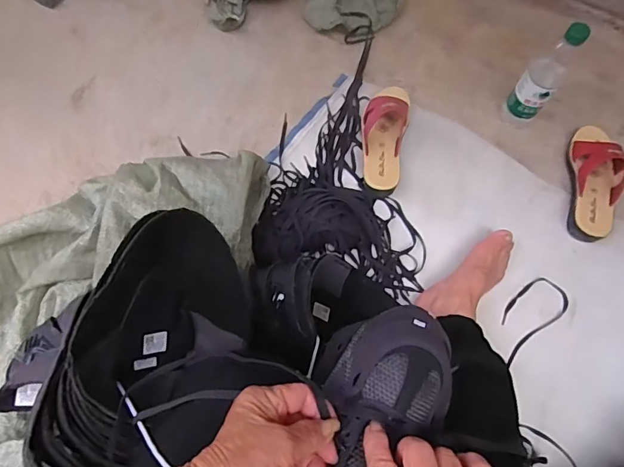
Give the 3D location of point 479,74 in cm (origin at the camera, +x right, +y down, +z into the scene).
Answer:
(34.9, -33.1, 96.3)

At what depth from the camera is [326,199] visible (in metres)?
0.768

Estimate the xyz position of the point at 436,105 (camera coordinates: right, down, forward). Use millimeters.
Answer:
(251, -259, 935)

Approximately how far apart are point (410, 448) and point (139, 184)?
529mm

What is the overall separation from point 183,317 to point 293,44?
26.86 inches

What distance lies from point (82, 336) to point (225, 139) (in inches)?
21.19

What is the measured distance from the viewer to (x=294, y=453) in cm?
30.9

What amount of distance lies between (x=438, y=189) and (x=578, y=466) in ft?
1.617

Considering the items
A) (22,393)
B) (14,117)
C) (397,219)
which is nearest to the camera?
(22,393)

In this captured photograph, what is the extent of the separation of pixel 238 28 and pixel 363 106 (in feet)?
1.068

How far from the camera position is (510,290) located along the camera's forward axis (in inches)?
30.95

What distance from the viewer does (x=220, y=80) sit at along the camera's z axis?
0.949 metres

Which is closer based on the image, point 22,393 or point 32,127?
point 22,393

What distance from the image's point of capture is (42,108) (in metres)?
0.906

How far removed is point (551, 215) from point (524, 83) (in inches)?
9.53

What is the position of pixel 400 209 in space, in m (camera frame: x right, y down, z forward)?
(0.158, -0.043, 0.827)

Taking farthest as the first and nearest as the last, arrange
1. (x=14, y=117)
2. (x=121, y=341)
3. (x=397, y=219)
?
1. (x=14, y=117)
2. (x=397, y=219)
3. (x=121, y=341)

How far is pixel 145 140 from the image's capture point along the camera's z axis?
0.892m

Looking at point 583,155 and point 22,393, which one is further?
point 583,155

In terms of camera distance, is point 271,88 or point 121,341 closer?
point 121,341

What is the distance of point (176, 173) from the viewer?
69.1 centimetres

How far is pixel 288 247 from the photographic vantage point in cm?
77.3

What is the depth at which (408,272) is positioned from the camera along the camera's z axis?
79.0 centimetres
